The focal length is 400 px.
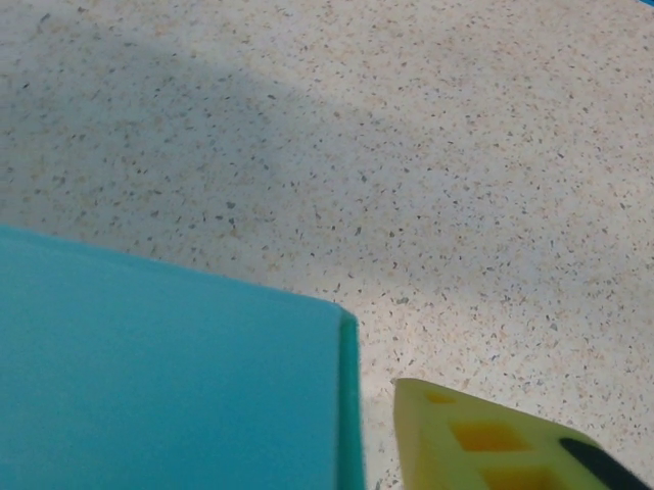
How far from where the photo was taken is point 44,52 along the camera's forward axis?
20.7cm

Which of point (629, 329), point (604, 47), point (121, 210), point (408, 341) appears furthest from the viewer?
point (604, 47)

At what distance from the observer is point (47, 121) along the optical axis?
0.659ft

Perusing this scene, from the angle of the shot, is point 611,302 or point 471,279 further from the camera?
point 611,302

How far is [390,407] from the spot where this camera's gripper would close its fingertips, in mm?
135

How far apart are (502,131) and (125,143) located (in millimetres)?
231

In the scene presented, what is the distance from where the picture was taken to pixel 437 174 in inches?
9.78

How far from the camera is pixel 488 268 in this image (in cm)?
24.4

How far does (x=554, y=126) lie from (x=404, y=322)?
0.180m

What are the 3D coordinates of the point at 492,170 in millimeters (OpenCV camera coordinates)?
(106, -51, 258)

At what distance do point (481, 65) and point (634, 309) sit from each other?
19.4 cm

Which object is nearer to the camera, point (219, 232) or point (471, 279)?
point (219, 232)

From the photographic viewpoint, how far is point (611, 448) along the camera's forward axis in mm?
240

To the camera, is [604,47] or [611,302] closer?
[611,302]

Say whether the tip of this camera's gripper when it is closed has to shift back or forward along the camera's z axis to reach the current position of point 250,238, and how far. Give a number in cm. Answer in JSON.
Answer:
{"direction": "forward", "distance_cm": 12.1}

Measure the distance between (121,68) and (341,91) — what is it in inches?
4.88

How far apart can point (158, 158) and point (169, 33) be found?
0.251 feet

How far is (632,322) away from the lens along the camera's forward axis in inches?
10.30

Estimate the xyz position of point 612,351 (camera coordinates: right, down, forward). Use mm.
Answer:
(182, 66, 254)

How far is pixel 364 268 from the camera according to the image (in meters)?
0.225

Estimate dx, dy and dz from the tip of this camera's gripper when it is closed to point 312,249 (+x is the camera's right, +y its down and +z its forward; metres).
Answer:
(-0.010, -0.034, 0.128)

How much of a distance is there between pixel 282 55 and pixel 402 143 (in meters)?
0.089

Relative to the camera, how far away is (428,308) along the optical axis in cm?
23.0

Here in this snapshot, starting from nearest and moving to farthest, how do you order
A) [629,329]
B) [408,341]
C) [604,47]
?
[408,341] → [629,329] → [604,47]

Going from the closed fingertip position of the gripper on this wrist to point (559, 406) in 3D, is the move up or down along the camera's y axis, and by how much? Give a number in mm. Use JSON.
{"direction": "down", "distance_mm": 60}

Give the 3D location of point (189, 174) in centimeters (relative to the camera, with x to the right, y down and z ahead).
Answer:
(-7.4, -4.0, 21.3)

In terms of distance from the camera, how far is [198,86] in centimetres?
22.3
